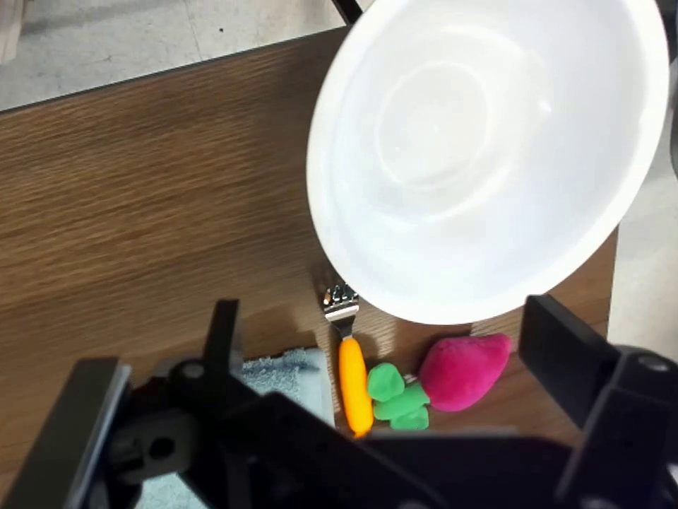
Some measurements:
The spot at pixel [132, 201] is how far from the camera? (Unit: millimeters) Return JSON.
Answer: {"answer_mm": 291}
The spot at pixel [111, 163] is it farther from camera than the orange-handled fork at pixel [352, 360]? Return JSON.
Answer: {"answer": false}
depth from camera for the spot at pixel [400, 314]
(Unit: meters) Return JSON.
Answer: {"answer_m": 0.310}
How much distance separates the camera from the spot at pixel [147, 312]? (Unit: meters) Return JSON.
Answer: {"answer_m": 0.322}
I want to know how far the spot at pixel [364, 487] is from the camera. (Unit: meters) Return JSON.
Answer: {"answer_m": 0.074}
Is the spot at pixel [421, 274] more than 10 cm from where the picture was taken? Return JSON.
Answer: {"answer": true}
